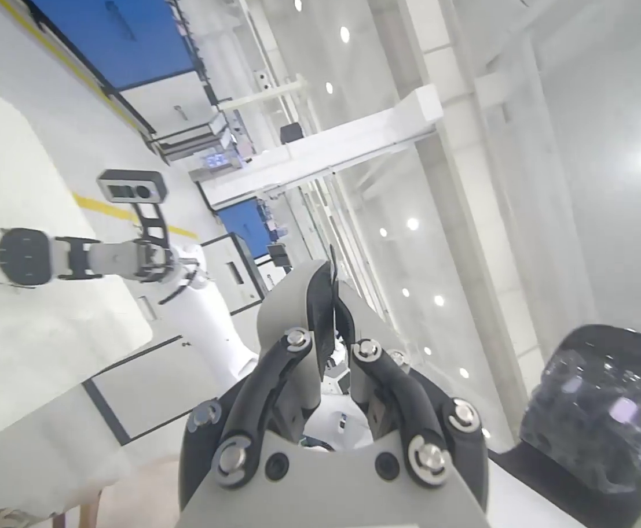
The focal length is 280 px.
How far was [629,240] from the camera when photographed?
2.07 meters

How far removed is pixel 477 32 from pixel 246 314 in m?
3.85

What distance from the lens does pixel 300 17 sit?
440.8cm

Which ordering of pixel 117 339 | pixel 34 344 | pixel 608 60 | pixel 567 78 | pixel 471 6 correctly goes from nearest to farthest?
pixel 34 344 → pixel 117 339 → pixel 608 60 → pixel 567 78 → pixel 471 6

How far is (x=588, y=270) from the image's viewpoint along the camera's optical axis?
7.884ft

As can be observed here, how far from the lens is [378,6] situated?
134.61 inches

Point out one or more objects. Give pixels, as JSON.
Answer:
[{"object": "zip tie", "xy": [333, 269]}]

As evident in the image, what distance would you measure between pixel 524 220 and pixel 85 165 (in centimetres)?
411.3

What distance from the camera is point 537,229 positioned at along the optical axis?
279.8 centimetres

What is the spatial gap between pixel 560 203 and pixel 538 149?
2.008 feet

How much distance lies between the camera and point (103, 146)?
227.4 cm

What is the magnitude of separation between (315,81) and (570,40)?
351.2cm

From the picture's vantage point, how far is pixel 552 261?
2711 millimetres

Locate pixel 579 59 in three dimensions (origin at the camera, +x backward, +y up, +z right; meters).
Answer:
(-2.167, 1.764, 2.224)

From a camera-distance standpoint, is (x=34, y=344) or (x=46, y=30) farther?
(x=46, y=30)

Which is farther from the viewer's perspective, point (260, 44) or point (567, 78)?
point (260, 44)

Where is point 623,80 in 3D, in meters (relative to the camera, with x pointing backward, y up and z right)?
(-1.926, 1.461, 2.387)

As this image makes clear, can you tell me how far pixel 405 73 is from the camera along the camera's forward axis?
11.553ft
